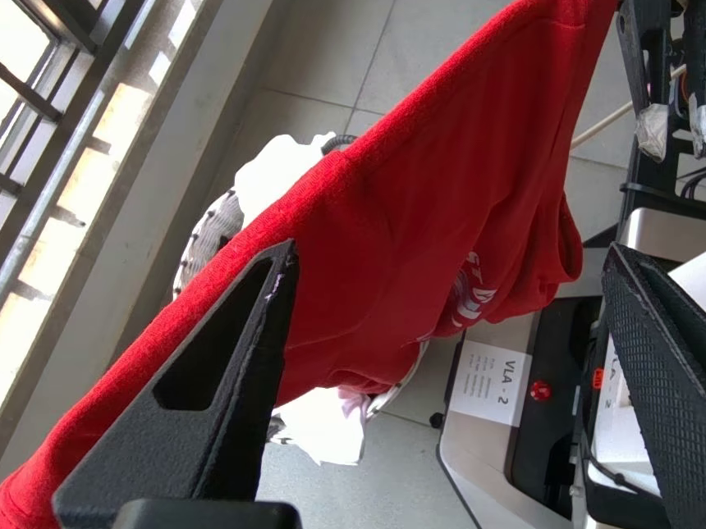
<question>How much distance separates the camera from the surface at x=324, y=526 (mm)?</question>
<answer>951</answer>
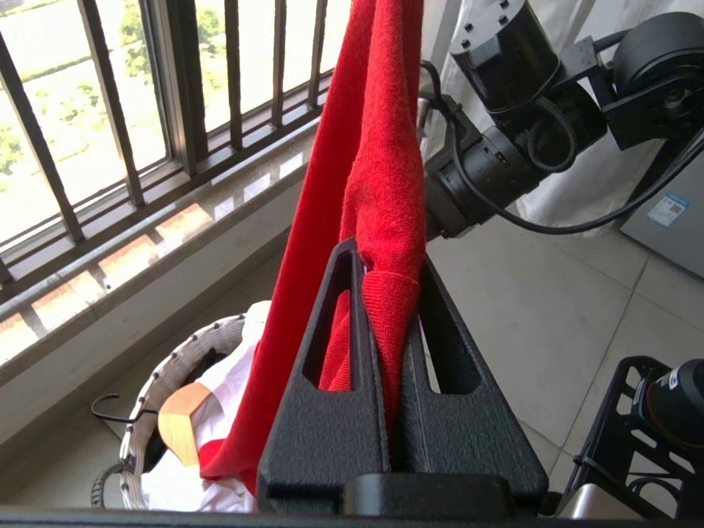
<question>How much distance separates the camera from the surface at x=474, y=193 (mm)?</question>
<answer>380</answer>
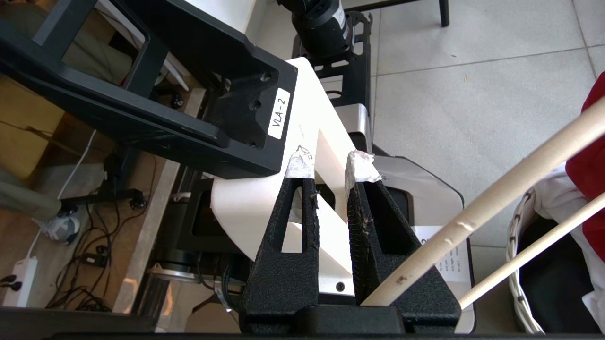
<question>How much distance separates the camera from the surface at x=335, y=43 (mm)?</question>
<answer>537</answer>
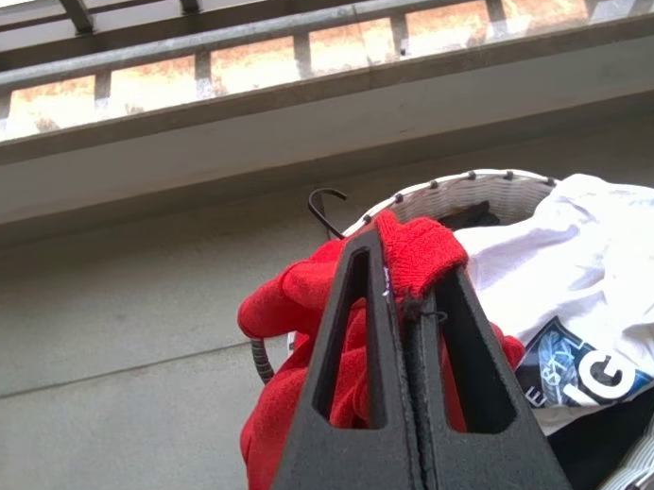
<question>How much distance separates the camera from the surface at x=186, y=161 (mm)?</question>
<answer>905</answer>
